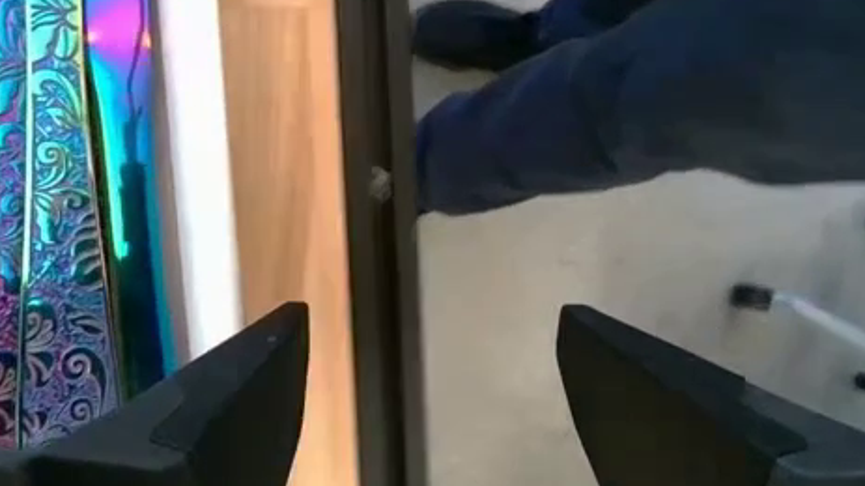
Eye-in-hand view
left-right and up-down from the tool axis to the iridescent knife at (68, 371):
6.9 cm to the left, then 1.3 cm down
fingertips to the iridescent knife at (68, 371) along approach axis:
0.7 cm
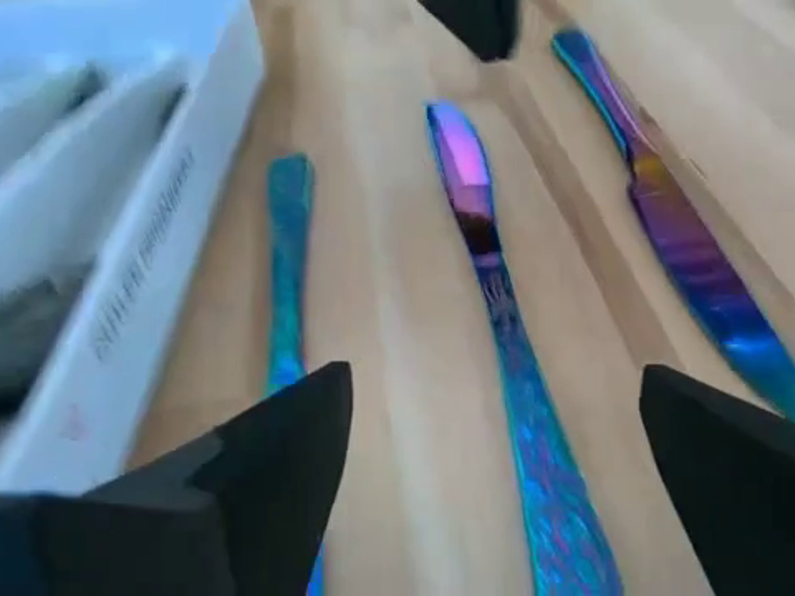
left-right and up-down from the tool axis to the rainbow knife at (290, 182):
8.4 cm to the left, then 1.9 cm up
fingertips to the rainbow knife at (290, 182) along approach axis:
14.8 cm
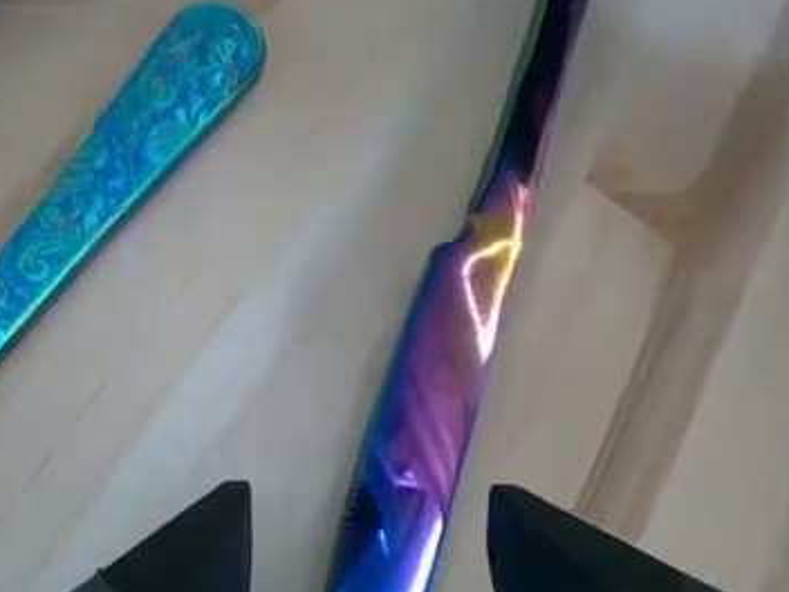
left-right and up-down from the tool axis to the knife at (422, 424):
0.9 cm to the right, then 0.5 cm up
fingertips to the knife at (422, 424) along approach axis:
2.5 cm
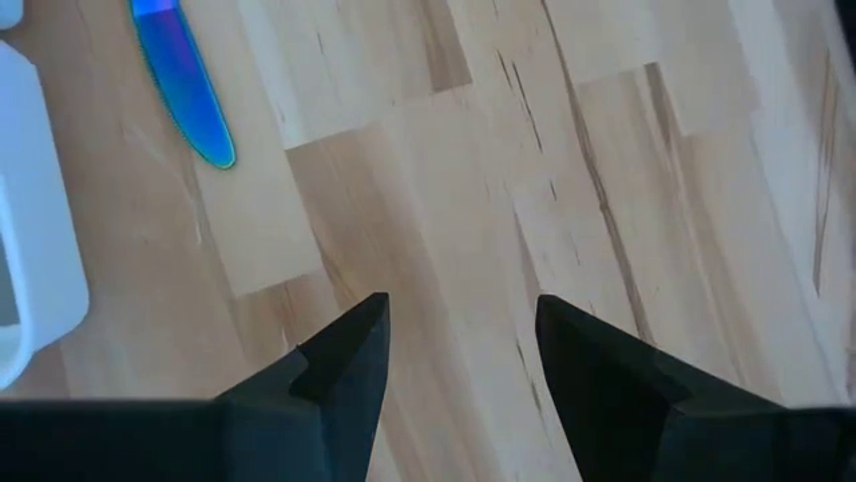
left-right and up-down from the tool axis to the rainbow knife at (167, 44):
11.6 cm to the left, then 6.8 cm up
fingertips to the rainbow knife at (167, 44) along approach axis:
9.5 cm
